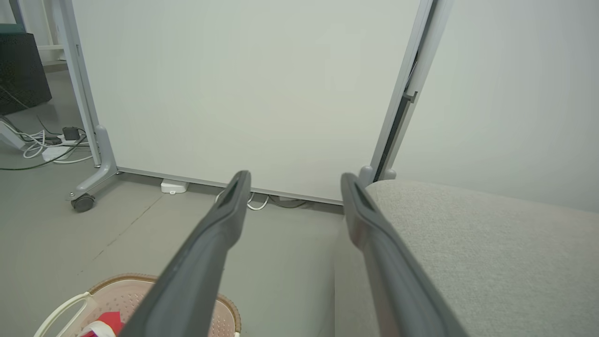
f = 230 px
- Depth estimate for the spot at column 509, row 157, please. I need it in millimetres. Leave out the unit.
= 708
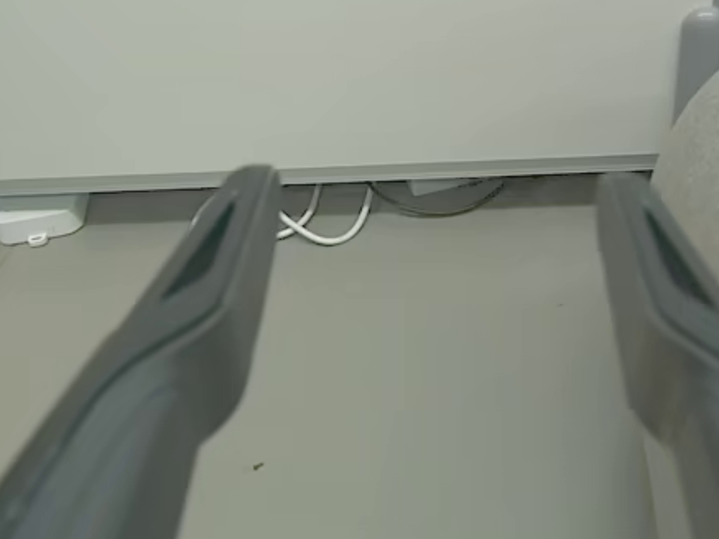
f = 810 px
- Depth estimate for the spot at column 285, row 63, please. I need it in millimetres. Leave out the unit.
= 760
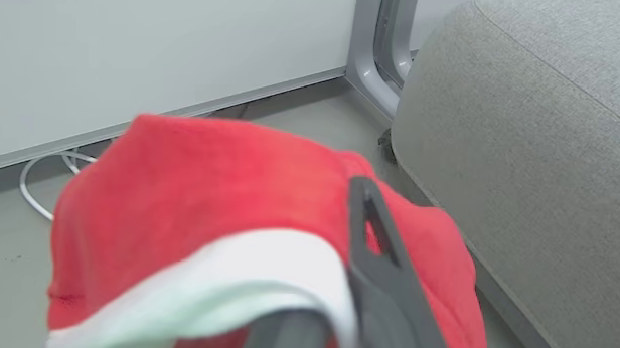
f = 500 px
- Depth estimate for the spot at column 207, row 10, please. I need it in millimetres. Leave out the unit.
= 644
